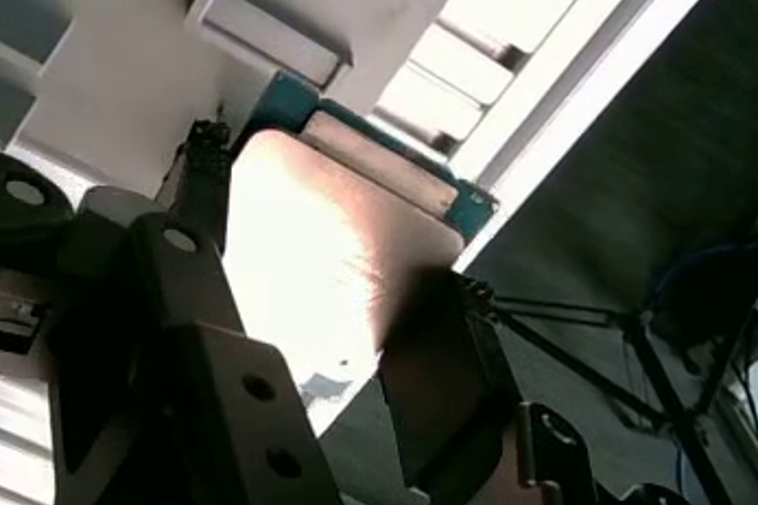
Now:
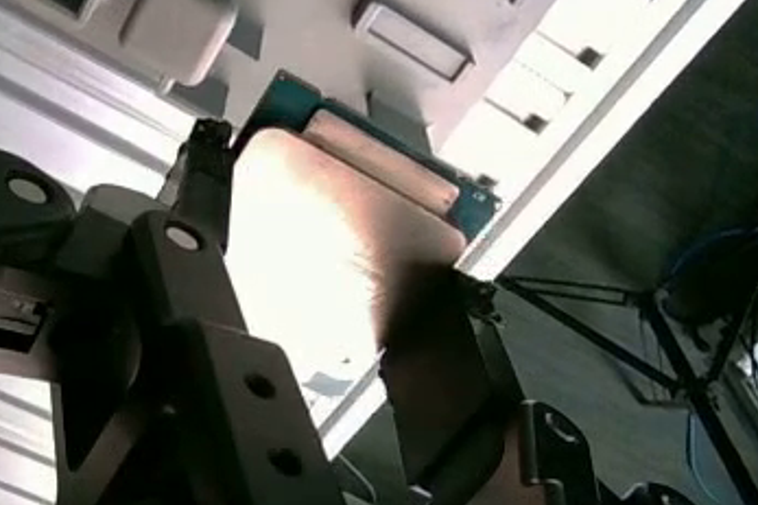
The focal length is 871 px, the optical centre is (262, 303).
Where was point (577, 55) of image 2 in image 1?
[496, 56]
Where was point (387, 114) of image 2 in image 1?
hidden
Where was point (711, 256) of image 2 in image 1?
[700, 273]
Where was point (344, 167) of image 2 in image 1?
moved
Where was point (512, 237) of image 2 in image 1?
hidden
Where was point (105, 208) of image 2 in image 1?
on the gripper
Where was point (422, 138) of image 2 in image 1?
hidden
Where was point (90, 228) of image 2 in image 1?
on the gripper
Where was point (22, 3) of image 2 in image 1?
out of view
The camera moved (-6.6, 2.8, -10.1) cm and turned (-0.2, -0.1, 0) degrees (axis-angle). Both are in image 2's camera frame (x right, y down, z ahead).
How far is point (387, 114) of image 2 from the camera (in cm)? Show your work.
Match in image 1: hidden, so can't triangulate
Depth by eye ≈ 41.6 cm
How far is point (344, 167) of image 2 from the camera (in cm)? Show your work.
Match in image 1: it moved, so can't triangulate
Depth by eye ≈ 13.8 cm
